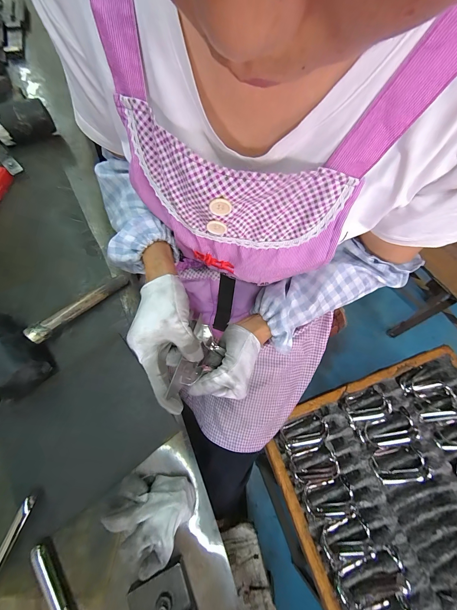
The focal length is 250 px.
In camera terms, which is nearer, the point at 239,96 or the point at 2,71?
the point at 239,96

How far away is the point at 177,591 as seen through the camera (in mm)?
285

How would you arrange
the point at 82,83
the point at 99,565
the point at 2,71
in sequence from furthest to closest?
1. the point at 2,71
2. the point at 99,565
3. the point at 82,83

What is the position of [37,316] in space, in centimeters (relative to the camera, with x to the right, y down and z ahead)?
(-31.7, 1.8, 41.9)

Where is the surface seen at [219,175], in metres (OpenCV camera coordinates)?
(-0.007, -0.104, 0.200)

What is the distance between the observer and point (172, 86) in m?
0.188

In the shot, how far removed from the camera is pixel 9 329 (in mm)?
358

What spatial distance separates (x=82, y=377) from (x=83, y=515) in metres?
0.170

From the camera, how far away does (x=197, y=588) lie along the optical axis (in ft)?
0.999

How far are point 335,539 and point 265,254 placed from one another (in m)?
0.645

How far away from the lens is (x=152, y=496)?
29.2 cm

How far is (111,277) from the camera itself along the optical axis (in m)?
0.467

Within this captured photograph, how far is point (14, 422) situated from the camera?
13.98 inches

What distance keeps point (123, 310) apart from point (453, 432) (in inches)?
32.27

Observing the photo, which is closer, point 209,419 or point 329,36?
point 329,36

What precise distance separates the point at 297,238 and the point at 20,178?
0.648 metres

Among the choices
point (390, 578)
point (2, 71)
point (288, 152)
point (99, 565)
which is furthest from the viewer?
point (2, 71)

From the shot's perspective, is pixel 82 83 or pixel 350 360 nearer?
pixel 82 83

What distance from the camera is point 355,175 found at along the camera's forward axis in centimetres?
20.0

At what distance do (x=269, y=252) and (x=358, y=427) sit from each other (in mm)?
568

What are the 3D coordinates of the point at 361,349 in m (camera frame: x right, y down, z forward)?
(0.663, 0.218, 1.264)

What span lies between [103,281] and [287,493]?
0.569m

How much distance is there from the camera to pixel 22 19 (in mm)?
846
